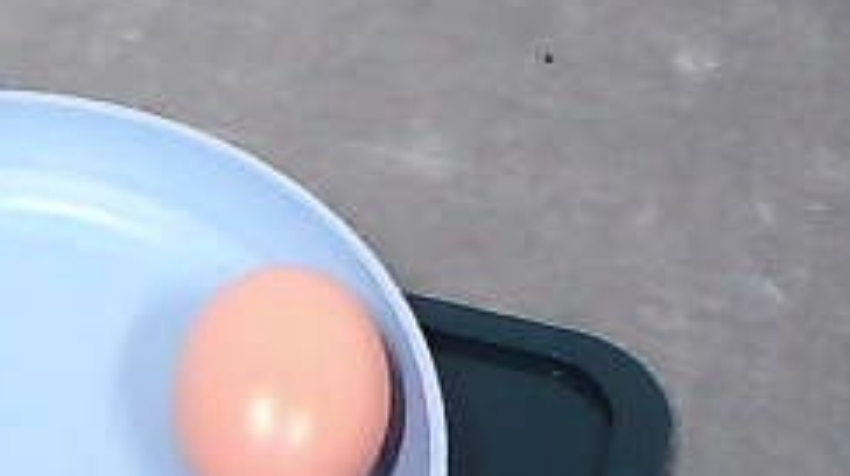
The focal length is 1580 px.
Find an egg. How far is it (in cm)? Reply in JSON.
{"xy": [281, 400], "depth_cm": 29.3}
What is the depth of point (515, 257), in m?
0.386
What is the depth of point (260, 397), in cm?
29.4
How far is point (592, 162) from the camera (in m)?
0.412
